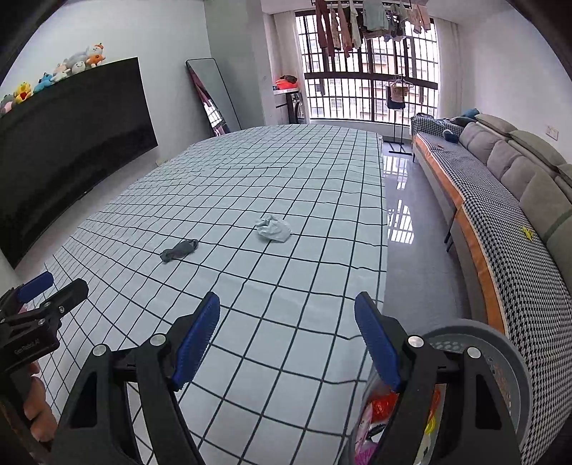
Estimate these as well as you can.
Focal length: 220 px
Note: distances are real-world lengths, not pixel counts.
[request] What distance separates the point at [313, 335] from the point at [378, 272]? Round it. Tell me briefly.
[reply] I get 11 centimeters.
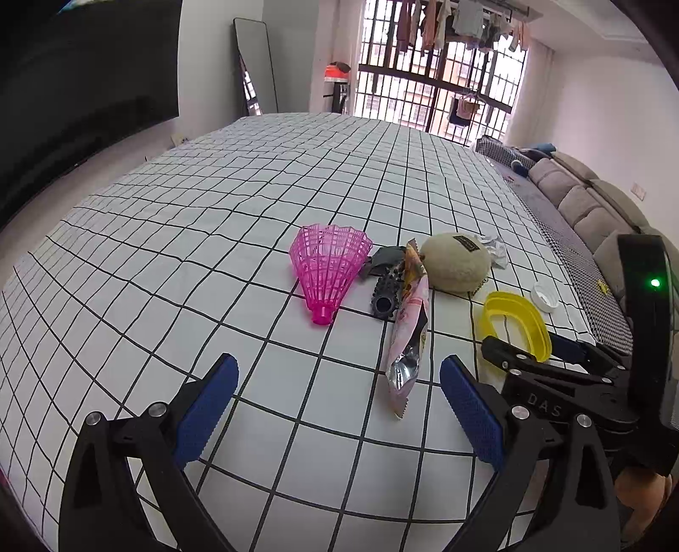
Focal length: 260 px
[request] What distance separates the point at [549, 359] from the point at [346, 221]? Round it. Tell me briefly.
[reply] I get 27 centimeters.
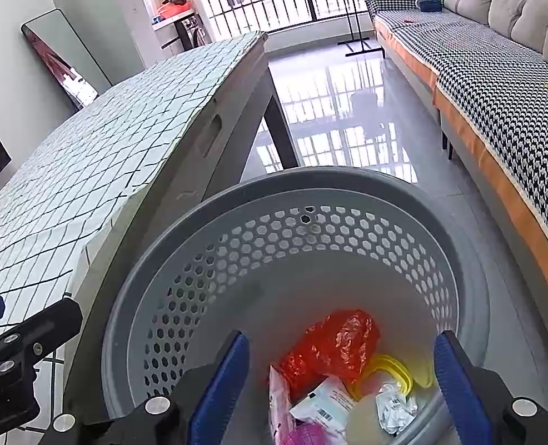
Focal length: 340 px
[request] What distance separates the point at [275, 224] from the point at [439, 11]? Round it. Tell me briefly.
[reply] I get 254 centimeters.
